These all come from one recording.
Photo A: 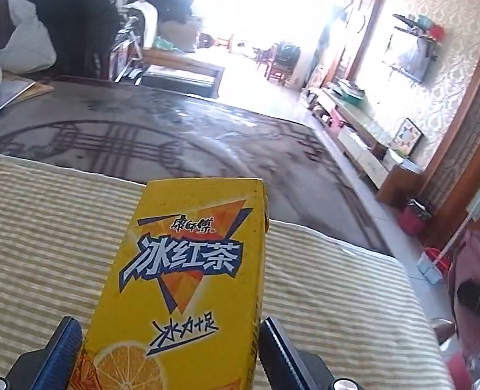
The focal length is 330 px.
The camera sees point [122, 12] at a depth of 63.3 inches.
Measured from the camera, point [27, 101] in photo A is 20.5 inches away.
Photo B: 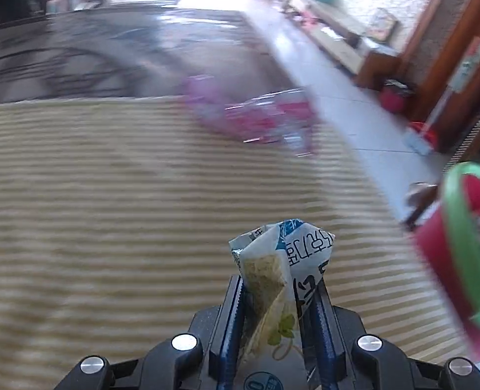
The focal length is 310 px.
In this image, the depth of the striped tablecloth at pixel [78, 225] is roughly 8.7 inches.
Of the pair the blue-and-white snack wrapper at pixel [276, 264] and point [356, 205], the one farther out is point [356, 205].
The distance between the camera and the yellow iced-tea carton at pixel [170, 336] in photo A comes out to 3.6 inches.
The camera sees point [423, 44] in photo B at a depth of 77.0 inches.
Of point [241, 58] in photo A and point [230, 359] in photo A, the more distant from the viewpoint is point [241, 58] in photo A.
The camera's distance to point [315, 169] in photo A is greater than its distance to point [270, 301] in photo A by 12.9 inches.
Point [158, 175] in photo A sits 17.5 inches from the camera.
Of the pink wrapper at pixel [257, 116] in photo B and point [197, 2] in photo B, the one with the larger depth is point [197, 2] in photo B.
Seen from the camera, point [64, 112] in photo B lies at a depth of 12.1 inches.
